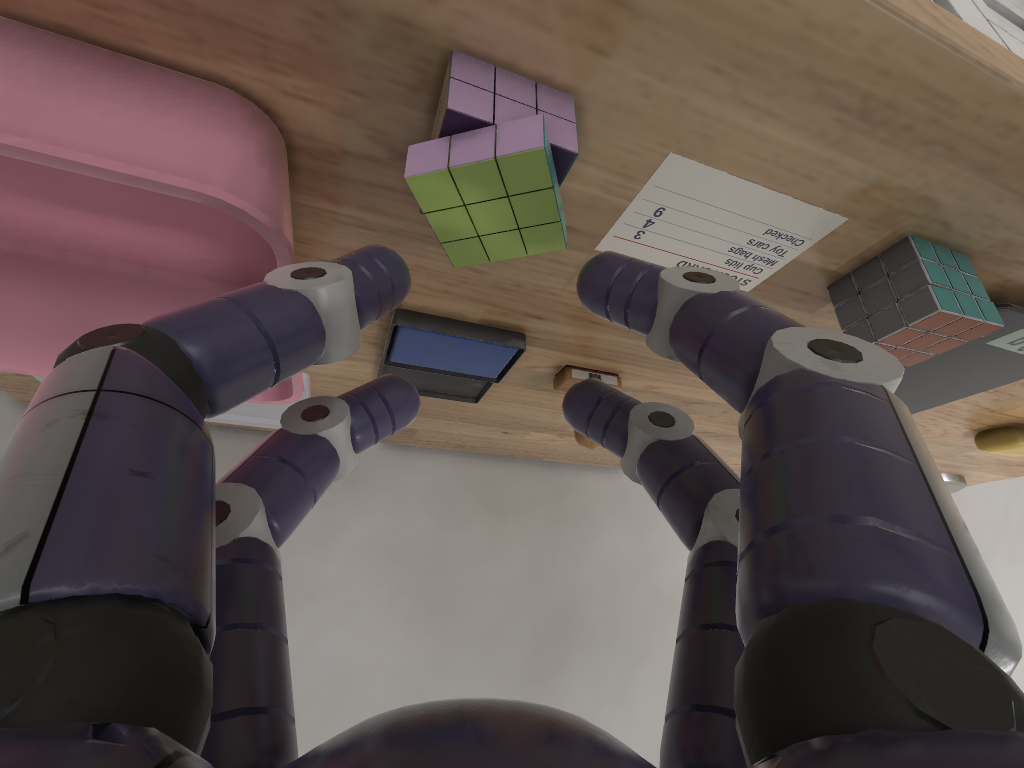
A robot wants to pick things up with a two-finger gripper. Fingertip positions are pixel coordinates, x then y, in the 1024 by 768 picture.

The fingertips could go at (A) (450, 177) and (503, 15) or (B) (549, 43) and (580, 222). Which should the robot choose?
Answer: B

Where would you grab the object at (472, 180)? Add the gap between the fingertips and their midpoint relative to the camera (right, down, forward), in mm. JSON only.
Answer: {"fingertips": [[390, 151], [593, 158]], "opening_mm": 90, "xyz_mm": [-9, -102, 206]}

